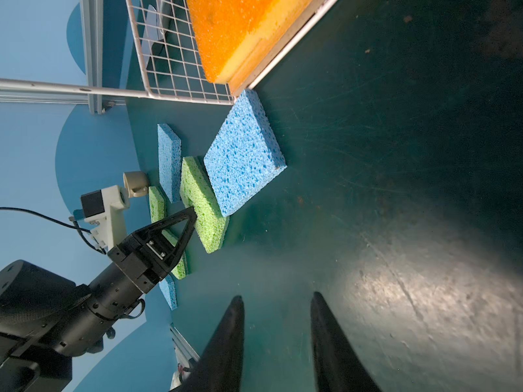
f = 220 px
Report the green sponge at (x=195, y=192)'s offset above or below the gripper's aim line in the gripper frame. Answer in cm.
down: 6.3 cm
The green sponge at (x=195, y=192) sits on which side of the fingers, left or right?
left
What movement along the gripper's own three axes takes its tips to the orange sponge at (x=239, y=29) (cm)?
left: 2.1 cm, up: 10.6 cm, forward: 12.1 cm
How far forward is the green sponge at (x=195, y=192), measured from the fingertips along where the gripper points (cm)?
approx. 20.0 cm
